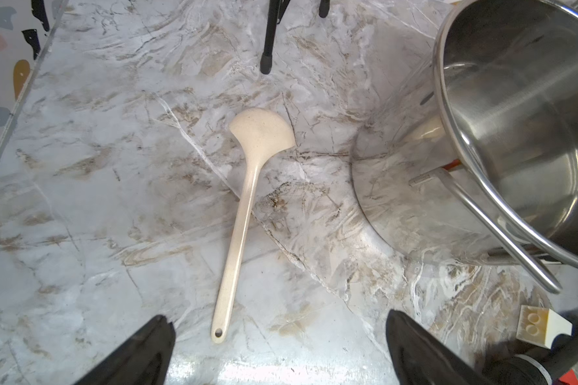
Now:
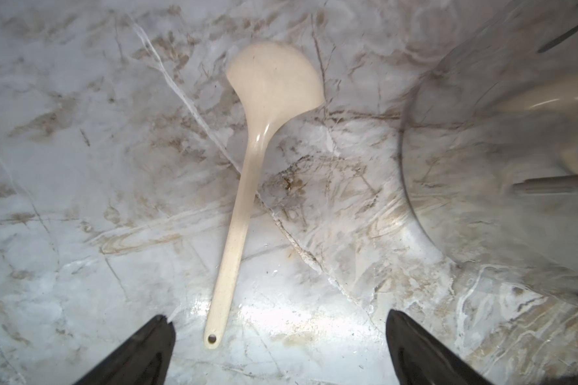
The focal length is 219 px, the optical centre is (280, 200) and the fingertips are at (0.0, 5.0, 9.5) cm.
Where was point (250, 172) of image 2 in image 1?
[248, 194]
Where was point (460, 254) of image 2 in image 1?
[406, 246]
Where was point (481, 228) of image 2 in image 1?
[415, 221]
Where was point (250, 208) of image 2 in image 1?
[247, 222]
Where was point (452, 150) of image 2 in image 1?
[384, 171]
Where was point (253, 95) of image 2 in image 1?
[249, 140]
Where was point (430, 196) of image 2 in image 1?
[376, 205]
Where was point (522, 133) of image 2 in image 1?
[422, 151]
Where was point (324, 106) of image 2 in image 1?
[295, 149]
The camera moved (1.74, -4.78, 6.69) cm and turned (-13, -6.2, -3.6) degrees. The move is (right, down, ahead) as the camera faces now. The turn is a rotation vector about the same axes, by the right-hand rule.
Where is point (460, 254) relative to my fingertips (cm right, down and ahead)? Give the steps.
Match in image 1: (406, 246)
Lens distortion: small
Corrected for the turn = (406, 246) rotated by (13, 6.2, 3.6) degrees = (434, 206)
Disparity in y = 206 − 254 = -48 px
Pixels from centre = 206 − 200 = 6 px
Depth = (focal length × move down − pixels from centre × move ahead) / disparity = (219 × (-4.78) − 6 × 6.69) / (-48) = (-1046.82 − 40.14) / (-48) = -1086.96 / (-48) = 22.6 cm
Right of the camera ≈ 18.6 cm
Down from the camera ≈ 5.2 cm
From the fingertips = (right, down, depth) − fingertips = (18.6, 5.2, 22.6) − (0.0, 5.0, 9.5) = (18.6, 0.2, 13.1) cm
Between the fingers? no
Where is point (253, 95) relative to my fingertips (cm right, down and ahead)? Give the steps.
Match in image 1: (249, 140)
Lens distortion: small
Corrected for the turn = (249, 140) rotated by (13, 6.2, 3.6) degrees = (277, 82)
Disparity in x = 277 − 253 = 24 px
Pixels from centre = 277 − 280 = -3 px
Depth = (focal length × move right − pixels from centre × move ahead) / disparity = (219 × 1.74 − (-3) × 6.69) / 24 = (381.06 − (-20.07)) / 24 = 401.13 / 24 = 16.7 cm
Right of the camera ≈ -2.0 cm
Down from the camera ≈ -7.5 cm
From the fingertips = (right, down, depth) − fingertips = (-2.0, -7.5, 16.7) − (0.0, 5.0, 9.5) = (-2.0, -12.5, 7.2) cm
Between the fingers? no
